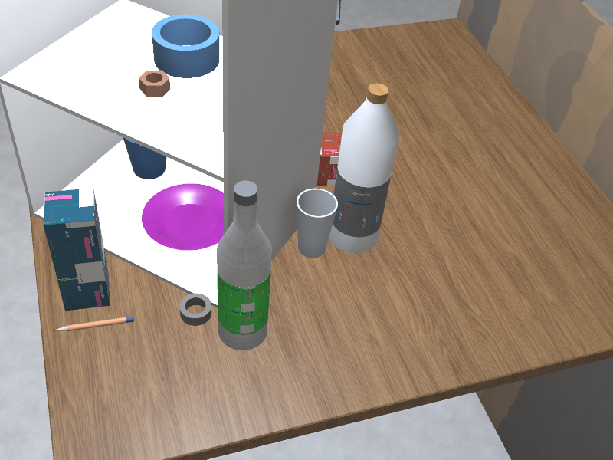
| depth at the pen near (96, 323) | 115.5 cm |
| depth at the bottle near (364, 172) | 117.4 cm |
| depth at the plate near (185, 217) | 132.0 cm |
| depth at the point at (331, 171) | 139.2 cm |
